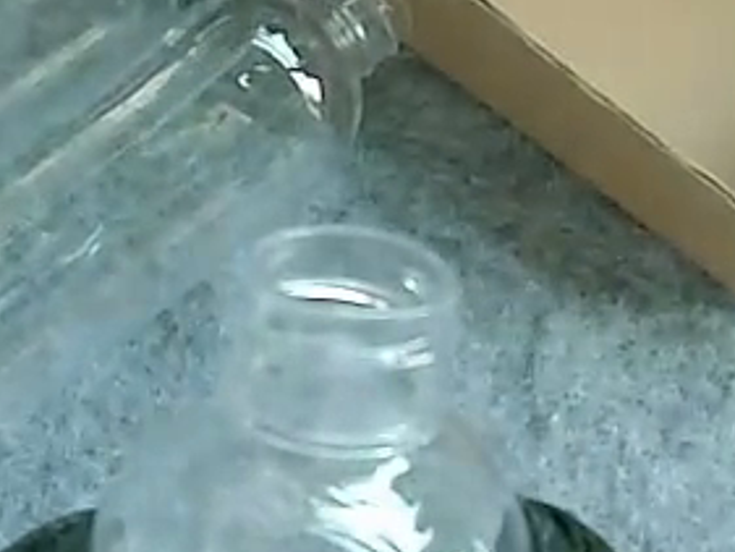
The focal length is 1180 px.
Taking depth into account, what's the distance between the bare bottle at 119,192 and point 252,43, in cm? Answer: Somewhere around 4.4 centimetres.
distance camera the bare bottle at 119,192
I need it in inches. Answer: Somewhere near 9.3 inches.
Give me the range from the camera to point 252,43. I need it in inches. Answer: It's 8.5 inches away.
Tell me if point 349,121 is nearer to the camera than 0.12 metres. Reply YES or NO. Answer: NO
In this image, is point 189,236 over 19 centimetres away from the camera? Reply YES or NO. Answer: YES
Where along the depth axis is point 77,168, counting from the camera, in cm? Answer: Roughly 23.7 centimetres from the viewpoint.
